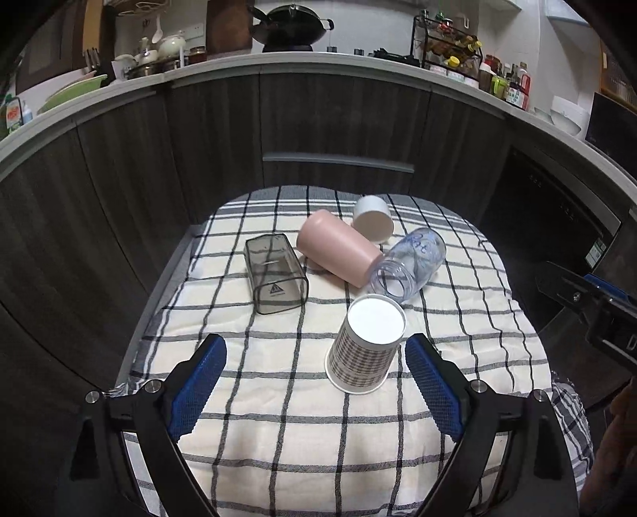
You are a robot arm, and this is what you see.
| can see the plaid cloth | yes |
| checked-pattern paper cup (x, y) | [364, 348] |
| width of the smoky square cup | 0.07 metres |
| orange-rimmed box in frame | no |
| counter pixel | [279, 64] |
